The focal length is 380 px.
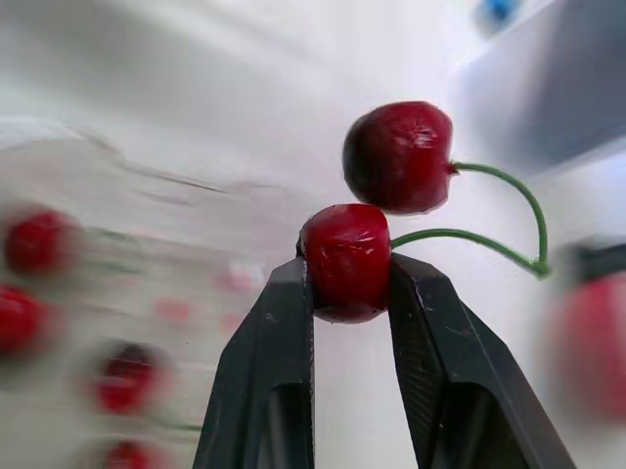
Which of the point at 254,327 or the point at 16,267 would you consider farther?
the point at 16,267

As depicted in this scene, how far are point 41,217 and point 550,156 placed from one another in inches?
15.98

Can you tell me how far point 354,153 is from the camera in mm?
96

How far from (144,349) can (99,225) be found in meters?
0.066

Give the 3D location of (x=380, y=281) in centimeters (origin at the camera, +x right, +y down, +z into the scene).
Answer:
(1.6, 1.1, 9.2)

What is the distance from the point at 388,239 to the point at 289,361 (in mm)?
46

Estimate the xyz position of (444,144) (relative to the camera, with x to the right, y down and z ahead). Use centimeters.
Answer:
(3.2, -2.2, 9.3)

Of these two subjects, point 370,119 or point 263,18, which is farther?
point 263,18

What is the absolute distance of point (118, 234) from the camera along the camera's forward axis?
0.640 feet

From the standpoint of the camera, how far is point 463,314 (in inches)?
2.69

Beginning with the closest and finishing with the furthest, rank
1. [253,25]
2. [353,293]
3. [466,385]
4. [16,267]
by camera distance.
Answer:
1. [466,385]
2. [353,293]
3. [16,267]
4. [253,25]

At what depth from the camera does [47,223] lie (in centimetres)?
18.1

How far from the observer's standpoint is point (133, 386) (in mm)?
181

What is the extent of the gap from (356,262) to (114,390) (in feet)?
0.491

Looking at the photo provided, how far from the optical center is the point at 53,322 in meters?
0.171

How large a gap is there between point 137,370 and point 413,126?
16.9 cm

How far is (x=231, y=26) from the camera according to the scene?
0.893ft

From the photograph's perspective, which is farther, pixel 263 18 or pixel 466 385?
pixel 263 18

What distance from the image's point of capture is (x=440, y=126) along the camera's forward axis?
93 mm

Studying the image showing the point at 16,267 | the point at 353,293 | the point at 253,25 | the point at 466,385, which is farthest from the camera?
the point at 253,25

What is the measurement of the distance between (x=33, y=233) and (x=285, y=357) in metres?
0.171

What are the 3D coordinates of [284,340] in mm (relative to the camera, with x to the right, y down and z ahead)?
(-5, 18, 65)

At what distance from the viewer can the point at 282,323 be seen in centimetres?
6.8
